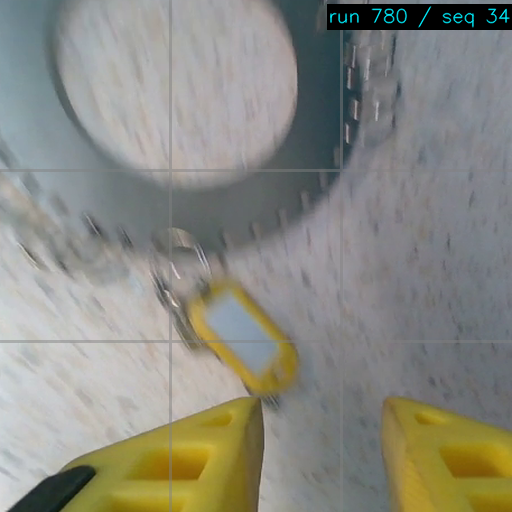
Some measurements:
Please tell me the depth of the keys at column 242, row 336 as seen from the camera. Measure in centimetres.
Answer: About 16.4 cm.
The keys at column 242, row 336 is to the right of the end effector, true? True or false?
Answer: False.
